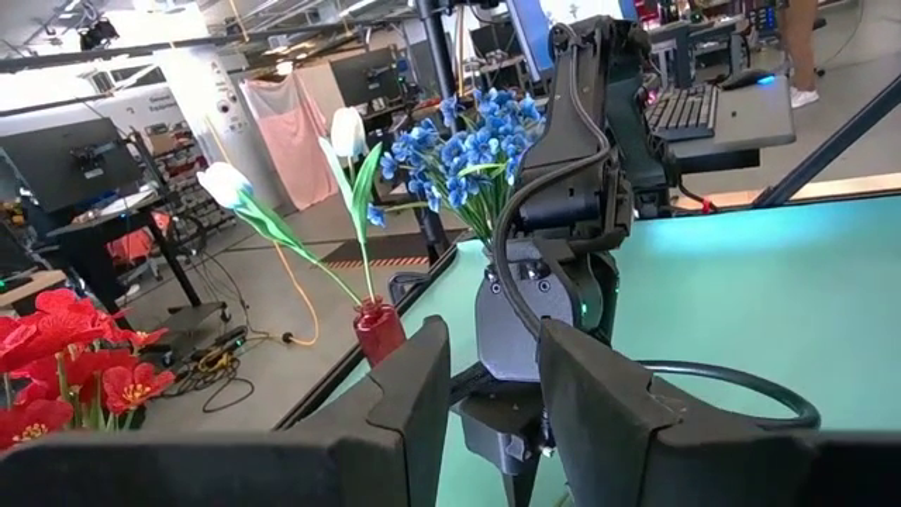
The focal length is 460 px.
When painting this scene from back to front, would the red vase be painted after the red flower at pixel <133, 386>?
no

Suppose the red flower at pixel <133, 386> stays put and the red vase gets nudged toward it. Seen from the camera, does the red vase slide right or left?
left

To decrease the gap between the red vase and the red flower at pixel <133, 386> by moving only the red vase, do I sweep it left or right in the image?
left

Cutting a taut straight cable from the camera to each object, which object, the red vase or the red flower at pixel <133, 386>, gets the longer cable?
the red vase

